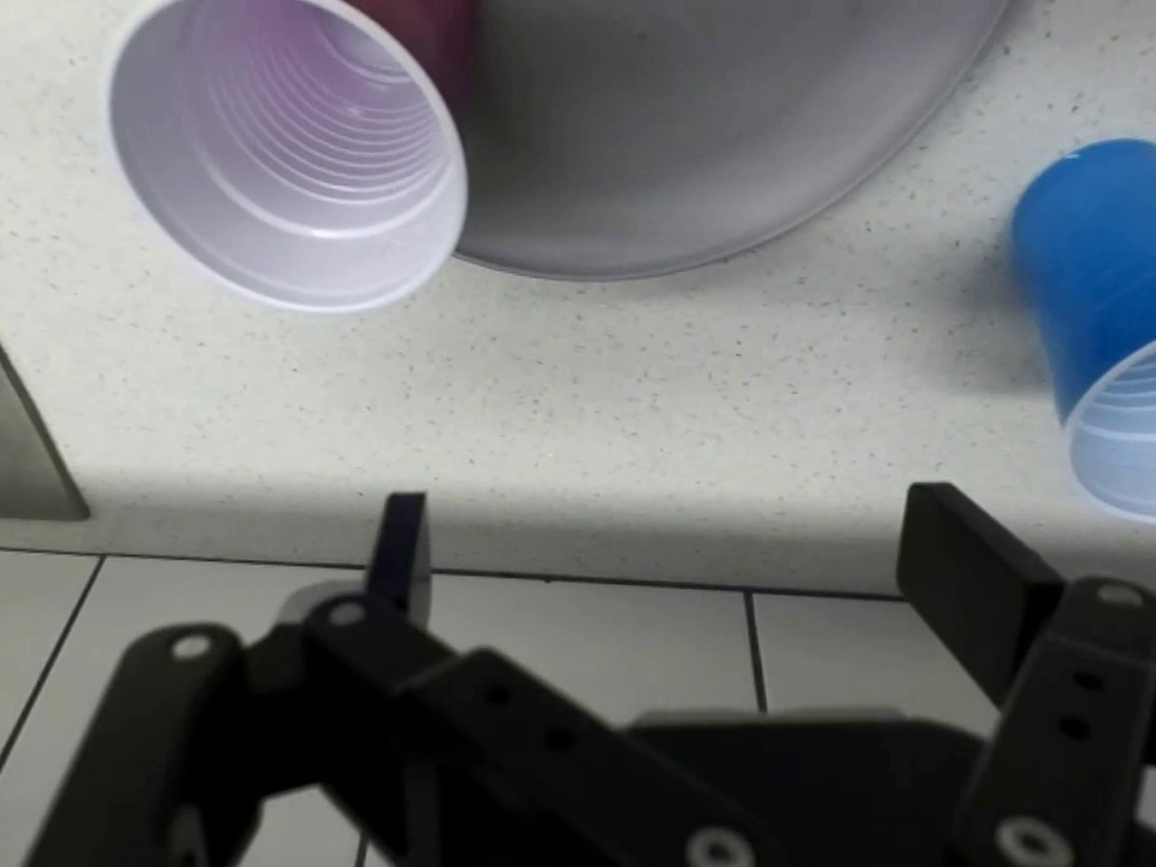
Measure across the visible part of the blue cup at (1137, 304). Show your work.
Physical size ≈ 13.3 cm
Edges: (1137, 141), (1137, 518)
Size in pixels = 518 - 141 = 377 px
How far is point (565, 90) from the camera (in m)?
0.320
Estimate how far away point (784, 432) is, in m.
0.436
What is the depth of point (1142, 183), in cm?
29.2
